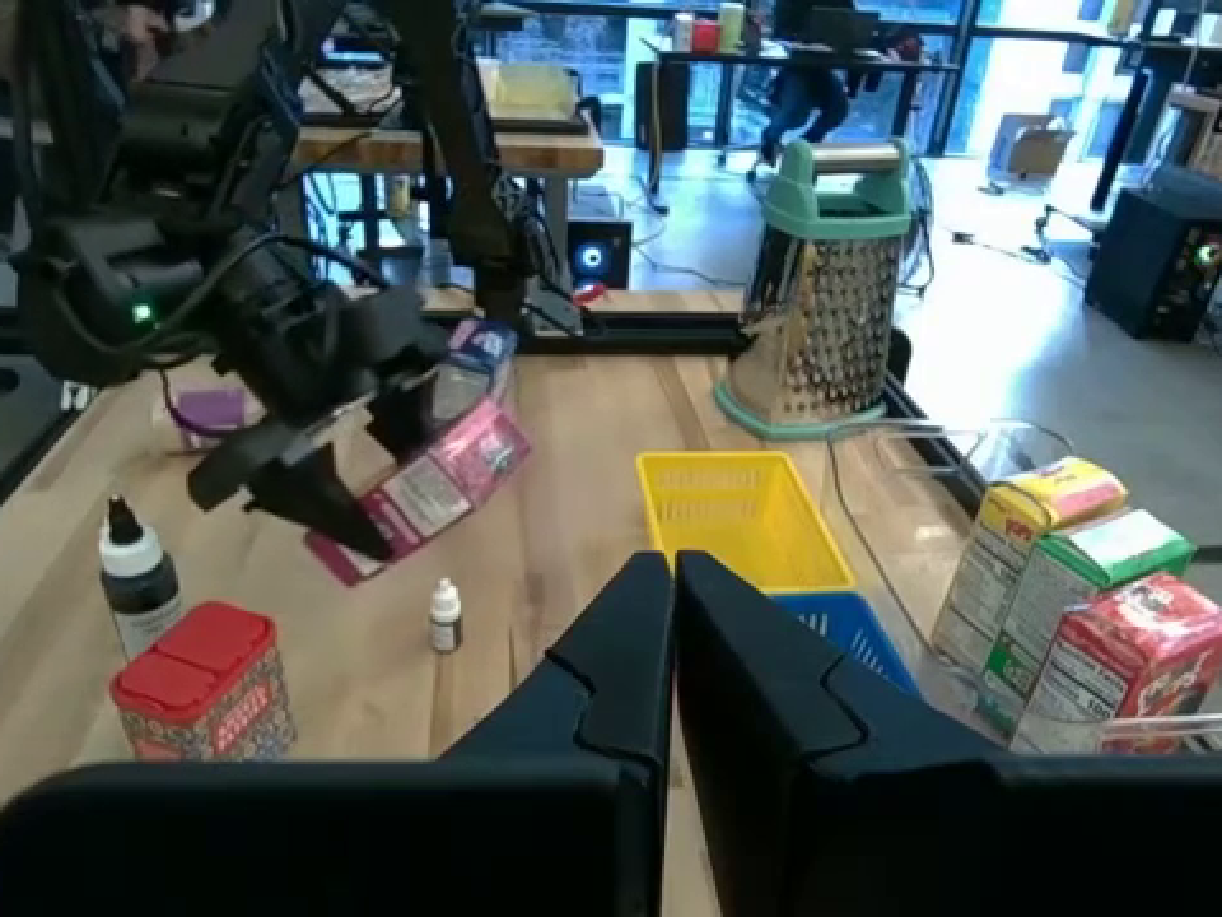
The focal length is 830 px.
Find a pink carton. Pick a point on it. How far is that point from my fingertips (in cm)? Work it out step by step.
Where the fingertips would meet: pixel (686, 601), depth ≈ 10.9 cm
Pink carton: pixel (441, 485), depth ≈ 44.2 cm
Forward = object depth − fingertip depth = 44.2 − 10.9 = 33.3 cm
Right of the fingertips ≈ -9.9 cm
Down from the fingertips ≈ -0.5 cm
Distance = √(forward² + right² + down²) = √(33.3² + (-9.9)² + (-0.5)²) = 34.7 cm
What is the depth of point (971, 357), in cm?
297.1
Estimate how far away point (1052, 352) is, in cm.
303.5
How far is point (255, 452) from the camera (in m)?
0.395
